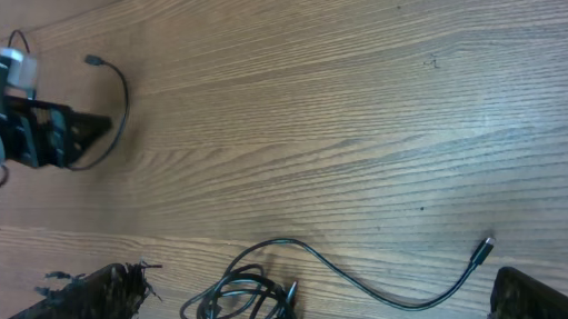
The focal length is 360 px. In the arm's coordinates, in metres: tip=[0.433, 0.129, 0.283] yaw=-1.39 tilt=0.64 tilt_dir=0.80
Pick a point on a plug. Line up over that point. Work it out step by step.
Plug: pixel (482, 251)
Spot straight below the gripper: (434, 208)
Gap right in the image ≈ 0.044 m
Gap up in the image ≈ -0.038 m
Image right, in the arm's axes = (cos(yaw), sin(yaw)) = (cos(-1.39), sin(-1.39)) = (0.180, -0.984)
Image up, in the arm's axes = (-sin(yaw), cos(yaw)) = (0.984, 0.180)
Move = gap right × image right + gap up × image up = 0.044 × (0.180, -0.984) + (-0.038) × (0.984, 0.180) = (-0.029, -0.050) m
Goal = tip + move = (0.433, 0.129) + (-0.029, -0.050) = (0.404, 0.079) m
Distance to move = √((-0.029)² + (-0.050)²) = 0.058 m
Lined up before moving (within 0.02 m)? 0.058 ≥ 0.02, so no
